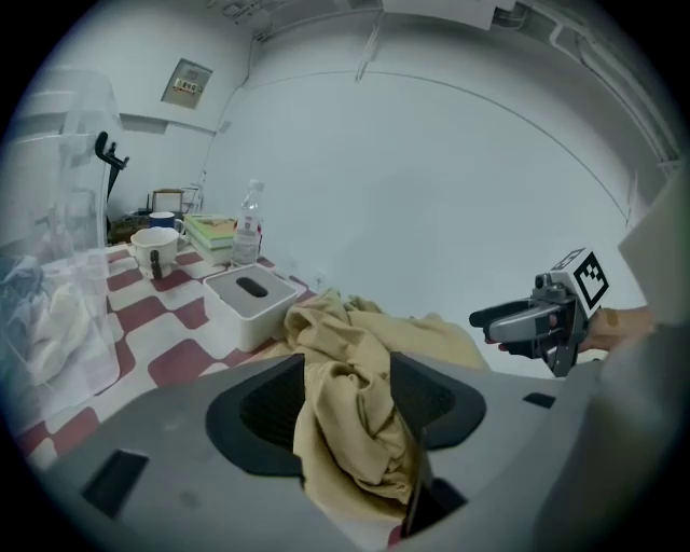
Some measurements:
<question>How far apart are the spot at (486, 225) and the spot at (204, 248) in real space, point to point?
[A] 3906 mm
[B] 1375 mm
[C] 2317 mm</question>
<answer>[B] 1375 mm</answer>
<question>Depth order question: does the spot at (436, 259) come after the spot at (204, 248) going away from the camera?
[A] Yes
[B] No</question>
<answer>[A] Yes</answer>
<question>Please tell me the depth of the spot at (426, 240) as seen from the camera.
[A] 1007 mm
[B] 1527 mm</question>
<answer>[A] 1007 mm</answer>
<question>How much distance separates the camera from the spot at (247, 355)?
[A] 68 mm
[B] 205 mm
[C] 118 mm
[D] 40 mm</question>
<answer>[B] 205 mm</answer>
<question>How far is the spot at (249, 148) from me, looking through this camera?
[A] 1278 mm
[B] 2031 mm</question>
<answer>[A] 1278 mm</answer>
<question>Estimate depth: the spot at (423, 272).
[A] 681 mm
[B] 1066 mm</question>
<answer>[B] 1066 mm</answer>
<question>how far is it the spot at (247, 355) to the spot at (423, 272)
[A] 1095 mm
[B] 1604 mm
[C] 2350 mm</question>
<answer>[A] 1095 mm</answer>
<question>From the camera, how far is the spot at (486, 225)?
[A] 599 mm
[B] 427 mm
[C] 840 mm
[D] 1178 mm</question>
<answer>[C] 840 mm</answer>
